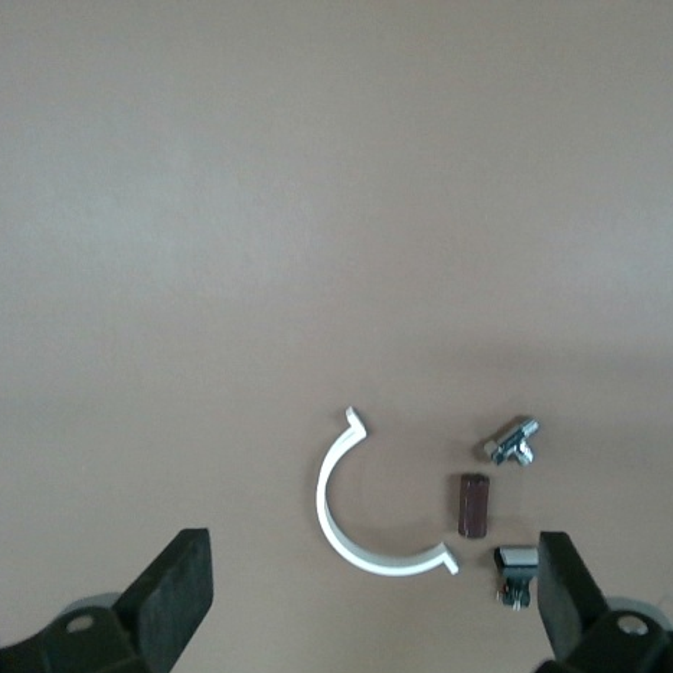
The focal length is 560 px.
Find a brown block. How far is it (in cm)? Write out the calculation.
Position in the image: (474, 503)
Edge pixels: (472, 539), (474, 473)
Size in the image = sqrt((474 - 472)^2 + (539 - 473)^2) = 66 px
True size: about 6.9 cm
Distance from the camera = focal length * true size / size in the image = 560 * 6.9 / 66 = 58.5 cm
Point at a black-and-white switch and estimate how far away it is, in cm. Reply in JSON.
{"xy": [515, 562], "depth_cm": 57.8}
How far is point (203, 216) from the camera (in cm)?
52.6
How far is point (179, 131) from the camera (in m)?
0.52
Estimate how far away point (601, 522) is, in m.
0.60
